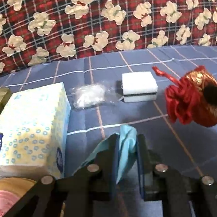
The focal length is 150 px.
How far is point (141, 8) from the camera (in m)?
0.379
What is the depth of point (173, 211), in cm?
4.5
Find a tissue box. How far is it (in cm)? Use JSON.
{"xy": [28, 129], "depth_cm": 12.4}
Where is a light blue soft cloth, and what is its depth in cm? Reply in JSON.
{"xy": [125, 130], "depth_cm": 12.1}
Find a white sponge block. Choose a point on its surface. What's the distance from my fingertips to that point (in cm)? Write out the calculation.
Where the fingertips would meet: pixel (127, 140), depth ≈ 13.1 cm
White sponge block: pixel (139, 85), depth ≈ 23.3 cm
Forward = object depth - fingertip depth = 23.3 - 13.1 = 10.2 cm
Right of the fingertips ≈ 1.8 cm
Down from the fingertips ≈ -5.9 cm
Straight-line distance = √(forward² + right² + down²) = √(10.2² + 1.8² + (-5.9)²) = 11.9 cm
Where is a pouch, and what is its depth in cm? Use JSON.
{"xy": [190, 97], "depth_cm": 12.2}
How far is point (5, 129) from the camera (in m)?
0.122
